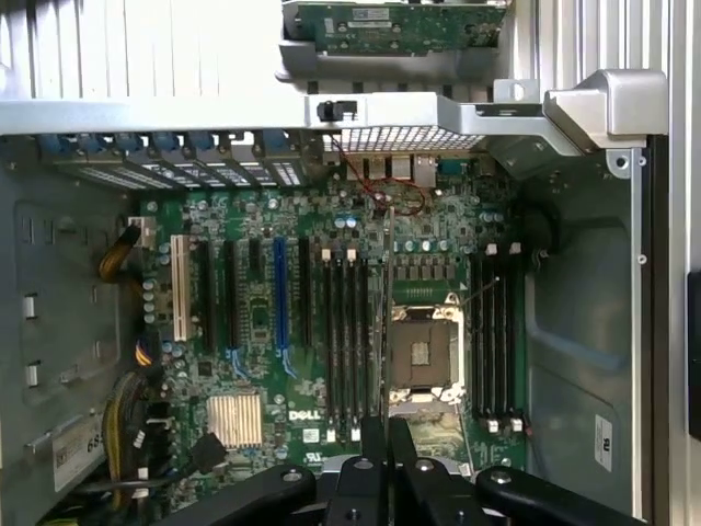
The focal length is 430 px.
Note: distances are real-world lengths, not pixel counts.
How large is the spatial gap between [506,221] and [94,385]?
34.4cm

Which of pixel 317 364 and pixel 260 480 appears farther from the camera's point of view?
pixel 317 364

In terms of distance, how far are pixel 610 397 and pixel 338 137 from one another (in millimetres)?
234

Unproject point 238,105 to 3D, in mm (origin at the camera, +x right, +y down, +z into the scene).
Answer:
(-54, -79, 210)

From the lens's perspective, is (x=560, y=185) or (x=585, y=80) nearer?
(x=585, y=80)

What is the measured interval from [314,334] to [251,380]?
67mm

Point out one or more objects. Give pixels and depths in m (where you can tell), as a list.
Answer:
- processor socket (422, 355): 0.371 m
- motherboard (253, 330): 0.366 m
- ram (389, 318)

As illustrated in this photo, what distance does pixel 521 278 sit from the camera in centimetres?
37.1

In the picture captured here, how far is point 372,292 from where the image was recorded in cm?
36.8

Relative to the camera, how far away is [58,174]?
0.264 m

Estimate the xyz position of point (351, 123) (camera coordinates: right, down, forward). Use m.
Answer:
(0.001, -0.072, 0.213)

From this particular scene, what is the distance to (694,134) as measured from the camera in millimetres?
396

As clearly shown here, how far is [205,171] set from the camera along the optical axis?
29.1 centimetres

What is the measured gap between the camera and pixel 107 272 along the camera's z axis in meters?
0.294

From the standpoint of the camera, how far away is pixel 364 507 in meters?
0.080

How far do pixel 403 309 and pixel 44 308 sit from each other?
0.833 feet

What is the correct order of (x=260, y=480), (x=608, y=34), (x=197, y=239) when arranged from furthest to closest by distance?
(x=608, y=34)
(x=197, y=239)
(x=260, y=480)

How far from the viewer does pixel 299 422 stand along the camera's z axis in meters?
0.369
